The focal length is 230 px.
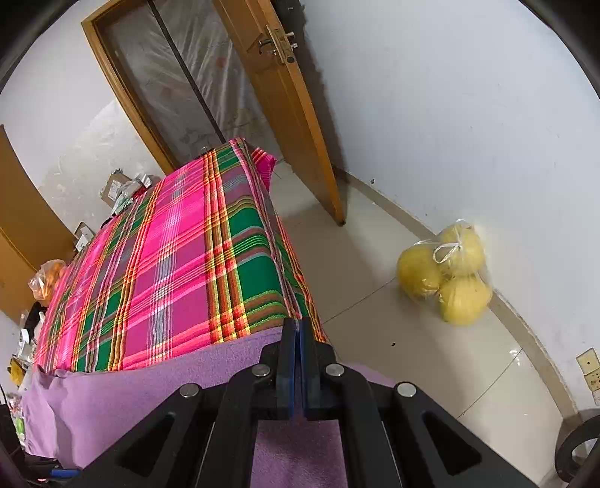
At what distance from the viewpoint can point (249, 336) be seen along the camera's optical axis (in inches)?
5.11

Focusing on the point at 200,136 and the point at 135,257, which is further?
the point at 200,136

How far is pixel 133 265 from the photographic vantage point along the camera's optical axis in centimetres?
25.3

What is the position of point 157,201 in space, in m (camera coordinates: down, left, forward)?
(-0.119, 0.270, 0.375)

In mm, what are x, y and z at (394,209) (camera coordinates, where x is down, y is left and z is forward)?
(-255, -463, 1008)

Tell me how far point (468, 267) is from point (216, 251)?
676 millimetres

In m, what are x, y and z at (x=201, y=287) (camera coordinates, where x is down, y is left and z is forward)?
(0.021, 0.079, 0.179)

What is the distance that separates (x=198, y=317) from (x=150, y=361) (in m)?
0.06

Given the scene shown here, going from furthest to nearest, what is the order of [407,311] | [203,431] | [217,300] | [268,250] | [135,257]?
[407,311] → [135,257] → [268,250] → [217,300] → [203,431]

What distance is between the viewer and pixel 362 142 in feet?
3.12

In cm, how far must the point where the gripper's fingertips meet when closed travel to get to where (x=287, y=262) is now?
11.1

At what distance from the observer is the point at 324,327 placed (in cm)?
85.4

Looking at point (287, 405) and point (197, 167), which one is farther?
point (197, 167)

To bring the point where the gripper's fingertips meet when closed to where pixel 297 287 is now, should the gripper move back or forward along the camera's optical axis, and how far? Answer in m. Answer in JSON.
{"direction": "forward", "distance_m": 0.088}

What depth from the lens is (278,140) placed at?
61.43 inches

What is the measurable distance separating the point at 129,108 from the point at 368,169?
4.841ft

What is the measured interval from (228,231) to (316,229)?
99.8 cm

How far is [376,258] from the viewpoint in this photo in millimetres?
951

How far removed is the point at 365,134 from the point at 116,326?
1074 mm

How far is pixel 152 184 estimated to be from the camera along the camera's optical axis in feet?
4.05

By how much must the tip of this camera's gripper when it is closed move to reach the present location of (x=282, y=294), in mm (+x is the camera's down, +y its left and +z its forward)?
(-14, 11, 34)

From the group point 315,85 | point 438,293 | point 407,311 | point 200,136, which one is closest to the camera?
point 438,293

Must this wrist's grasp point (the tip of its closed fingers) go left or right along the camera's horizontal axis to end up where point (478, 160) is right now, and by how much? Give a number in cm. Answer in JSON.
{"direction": "right", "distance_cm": 48.6}

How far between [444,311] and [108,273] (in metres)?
0.86

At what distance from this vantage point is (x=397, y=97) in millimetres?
558

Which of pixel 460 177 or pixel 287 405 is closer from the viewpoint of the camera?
pixel 287 405

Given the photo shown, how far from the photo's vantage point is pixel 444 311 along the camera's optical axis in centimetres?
61.8
